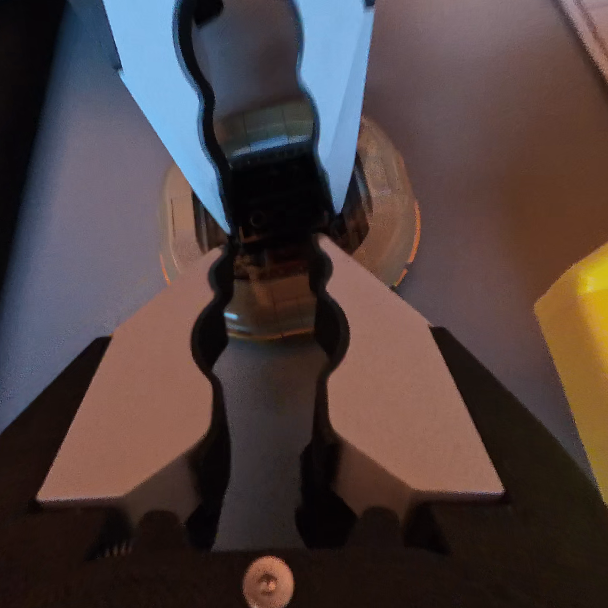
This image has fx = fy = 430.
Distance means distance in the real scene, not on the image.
### how far is it point (x=607, y=27) to point (x=132, y=522)
Tell me briefly.
It comes to 25.2 cm.

### Give the depth of point (x=607, y=27) relative to the camera. Tell me briefly.
It's about 19.0 cm away.

### Is the camera more than 14 cm away from point (x=534, y=27)?
yes

### Please tell me the depth of point (x=132, y=522) as seen from the camera. Tell me briefly.
Estimated at 6.4 cm.

### Tell me the distance from the viewpoint to point (x=234, y=304). Tell me briefly.
The depth is 14.6 cm.

### What's the depth of point (x=238, y=509) in this frame? Tell me briefly.
The depth is 14.4 cm.

